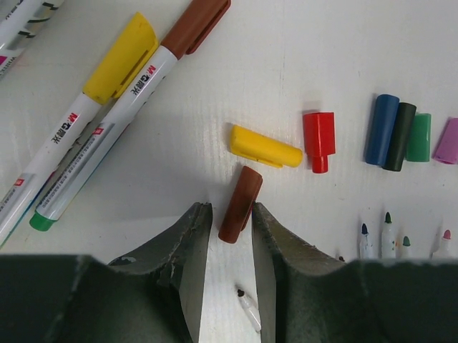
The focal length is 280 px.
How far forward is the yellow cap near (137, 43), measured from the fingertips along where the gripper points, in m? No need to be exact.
0.04 meters in the pointing direction.

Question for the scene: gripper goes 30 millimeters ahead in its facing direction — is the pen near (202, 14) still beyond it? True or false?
true

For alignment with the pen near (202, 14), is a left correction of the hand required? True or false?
true

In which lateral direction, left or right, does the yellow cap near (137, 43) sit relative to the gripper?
My answer: left.

